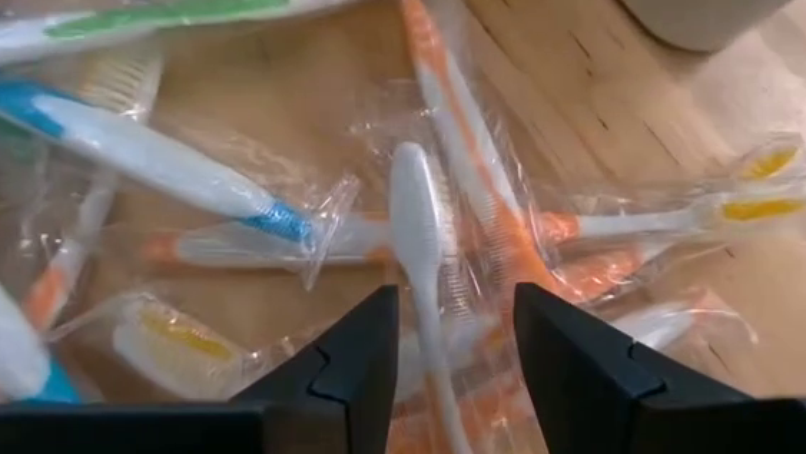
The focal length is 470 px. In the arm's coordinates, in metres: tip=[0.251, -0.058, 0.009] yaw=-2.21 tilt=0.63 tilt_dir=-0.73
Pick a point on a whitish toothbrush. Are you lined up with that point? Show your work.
Whitish toothbrush: at (100, 135)
Spot straight below the gripper: (456, 306)
Offset right in the image ≈ -0.089 m
Offset up in the image ≈ 0.039 m
Image right, in the arm's axes = (cos(yaw), sin(yaw)) = (cos(-2.21), sin(-2.21)) = (-0.597, -0.803)
Image up, in the arm's axes = (-sin(yaw), cos(yaw)) = (0.803, -0.597)
Move = offset right × image right + offset up × image up = -0.089 × (-0.597, -0.803) + 0.039 × (0.803, -0.597) = (0.084, 0.048) m
Target = tip + move = (0.251, -0.058) + (0.084, 0.048) = (0.335, -0.010) m
Distance to move = √(0.084² + 0.048²) = 0.097 m
Lined up (within 0.02 m)? 0.097 ≥ 0.02, so no
